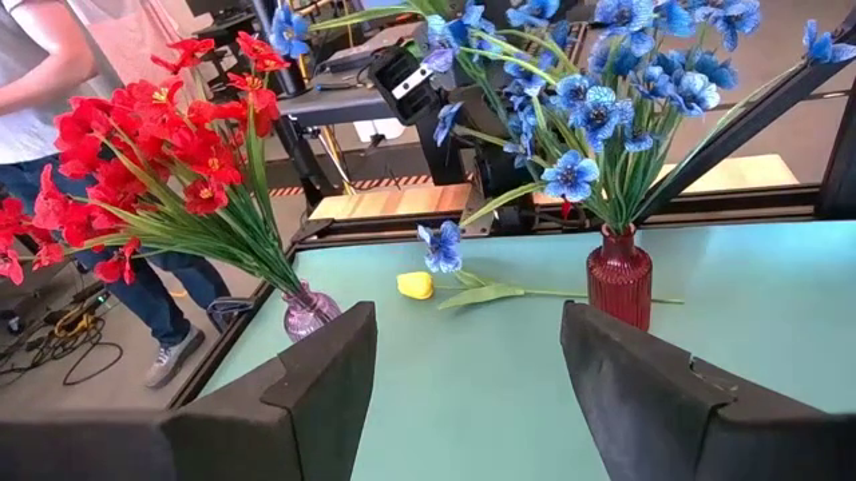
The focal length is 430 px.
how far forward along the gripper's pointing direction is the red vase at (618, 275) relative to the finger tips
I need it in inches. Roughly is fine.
It's 10 in.
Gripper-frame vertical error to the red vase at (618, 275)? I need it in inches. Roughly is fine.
Go 4 in down.
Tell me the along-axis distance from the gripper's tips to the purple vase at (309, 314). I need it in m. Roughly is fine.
Approx. 0.30 m.
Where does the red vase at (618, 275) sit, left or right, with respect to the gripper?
Right.
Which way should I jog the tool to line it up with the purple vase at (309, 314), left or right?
left
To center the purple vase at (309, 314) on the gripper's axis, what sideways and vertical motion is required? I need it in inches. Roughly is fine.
You'd move 5 in left and 7 in down.
